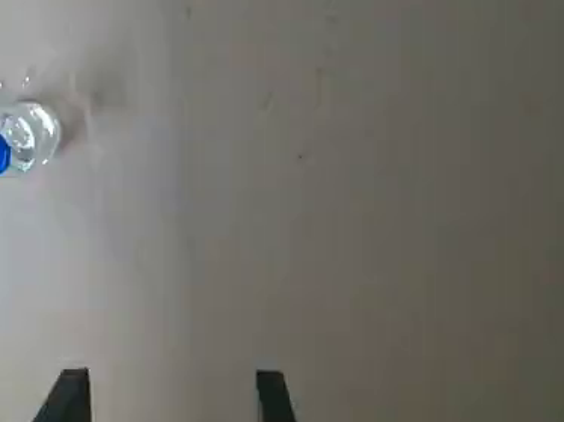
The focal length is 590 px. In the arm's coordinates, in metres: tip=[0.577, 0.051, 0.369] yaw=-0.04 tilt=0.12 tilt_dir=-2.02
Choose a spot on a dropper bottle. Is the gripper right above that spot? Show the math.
Dropper bottle: at (9, 143)
Where the gripper would land: (219, 159)
Error right in the image ~ -0.147 m
Error up in the image ~ 0.028 m
Image right, in the arm's axes = (cos(yaw), sin(yaw)) = (cos(-0.04), sin(-0.04)) = (0.999, -0.040)
Image up, in the arm's axes = (-sin(yaw), cos(yaw)) = (0.040, 0.999)
Move = error right * image right + error up * image up = -0.147 * (0.999, -0.040) + 0.028 * (0.040, 0.999) = (-0.146, 0.034) m
Goal = tip + move = (0.577, 0.051) + (-0.146, 0.034) = (0.431, 0.085) m
Length of the move = sqrt((-0.146)**2 + 0.034**2) = 0.150 m
Lined up (within 0.02 m)? 0.150 >= 0.02, so no
